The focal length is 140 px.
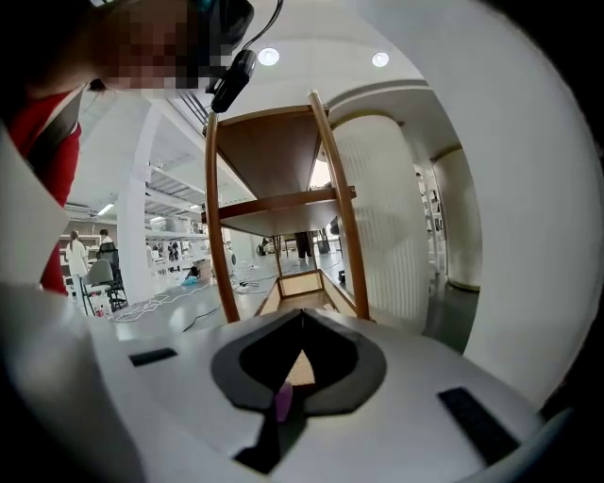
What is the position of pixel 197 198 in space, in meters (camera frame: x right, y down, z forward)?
(-1.938, -0.765, 2.200)

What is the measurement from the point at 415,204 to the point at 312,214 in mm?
253

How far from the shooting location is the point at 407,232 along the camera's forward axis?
0.285 m

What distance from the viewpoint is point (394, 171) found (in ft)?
0.922

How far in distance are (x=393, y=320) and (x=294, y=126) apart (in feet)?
1.702

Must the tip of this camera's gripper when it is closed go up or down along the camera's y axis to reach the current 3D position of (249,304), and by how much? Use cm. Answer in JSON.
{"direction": "down", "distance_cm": 35.8}

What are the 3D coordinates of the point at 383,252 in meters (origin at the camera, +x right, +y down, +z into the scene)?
(0.183, 0.028, 0.302)

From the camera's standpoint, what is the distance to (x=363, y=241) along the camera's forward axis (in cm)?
32.3

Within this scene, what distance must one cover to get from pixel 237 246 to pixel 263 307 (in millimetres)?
4619

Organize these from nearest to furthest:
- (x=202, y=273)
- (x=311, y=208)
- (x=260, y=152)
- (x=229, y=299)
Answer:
(x=229, y=299) < (x=311, y=208) < (x=260, y=152) < (x=202, y=273)

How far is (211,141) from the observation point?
21.1 cm

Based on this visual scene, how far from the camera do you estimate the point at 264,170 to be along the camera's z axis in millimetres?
422

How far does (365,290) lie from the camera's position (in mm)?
213

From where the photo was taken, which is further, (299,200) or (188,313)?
(188,313)

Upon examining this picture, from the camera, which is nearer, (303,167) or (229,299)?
(229,299)

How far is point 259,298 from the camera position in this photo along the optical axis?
92.9 cm

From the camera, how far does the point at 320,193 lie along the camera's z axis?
222 mm

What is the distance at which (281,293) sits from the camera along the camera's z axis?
79.5 cm

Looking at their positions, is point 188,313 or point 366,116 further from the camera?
point 188,313

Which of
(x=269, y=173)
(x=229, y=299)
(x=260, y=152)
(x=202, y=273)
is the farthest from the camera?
(x=202, y=273)

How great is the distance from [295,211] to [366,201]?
0.561 ft

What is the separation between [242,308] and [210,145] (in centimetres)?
85.4

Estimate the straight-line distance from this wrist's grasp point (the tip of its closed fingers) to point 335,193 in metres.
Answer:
0.184

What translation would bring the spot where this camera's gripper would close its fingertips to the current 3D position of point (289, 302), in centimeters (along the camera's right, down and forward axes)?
(-7.1, 28.0, 61.8)

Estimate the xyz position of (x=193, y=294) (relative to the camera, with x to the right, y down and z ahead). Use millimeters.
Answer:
(-982, 488, 1044)

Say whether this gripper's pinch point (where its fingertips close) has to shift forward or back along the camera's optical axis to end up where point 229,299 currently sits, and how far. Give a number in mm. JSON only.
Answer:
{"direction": "forward", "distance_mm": 99}

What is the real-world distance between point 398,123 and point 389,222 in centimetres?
31.7
